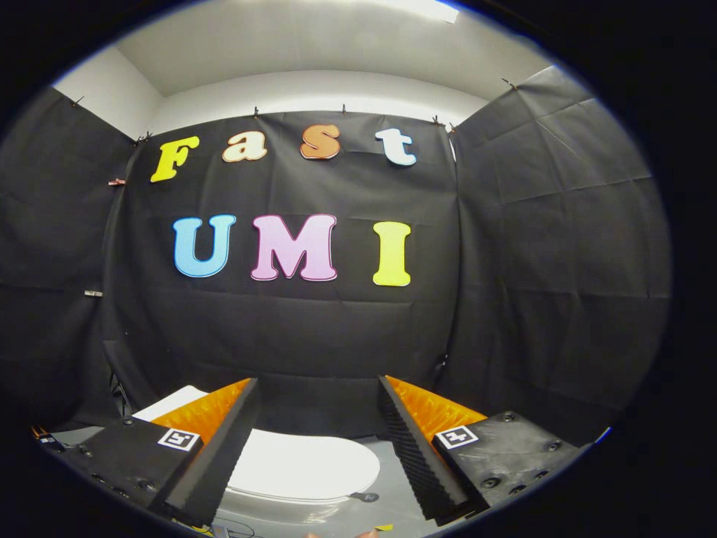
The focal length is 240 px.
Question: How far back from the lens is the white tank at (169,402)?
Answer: 17.5 inches.

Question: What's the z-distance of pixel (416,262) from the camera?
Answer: 40.1 inches.

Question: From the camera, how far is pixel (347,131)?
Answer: 41.0 inches.

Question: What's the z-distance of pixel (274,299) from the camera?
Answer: 36.9 inches.

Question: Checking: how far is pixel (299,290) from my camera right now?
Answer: 37.5 inches.

